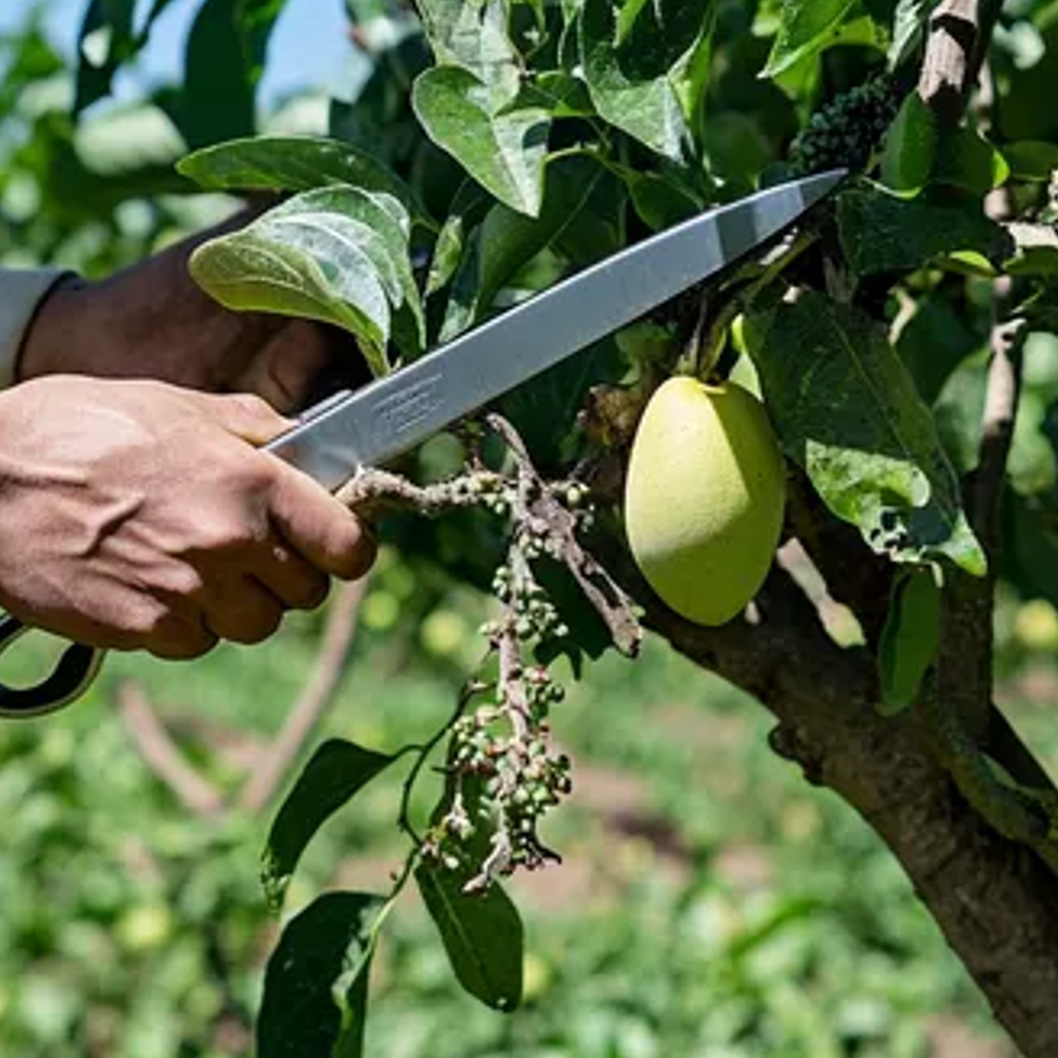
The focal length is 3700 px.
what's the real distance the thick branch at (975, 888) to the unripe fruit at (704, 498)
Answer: The real-world distance between the thick branch at (975, 888) and the unripe fruit at (704, 498) is approximately 0.9 ft.
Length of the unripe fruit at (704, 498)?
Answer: At full length, the unripe fruit at (704, 498) measures close to 0.3 ft.
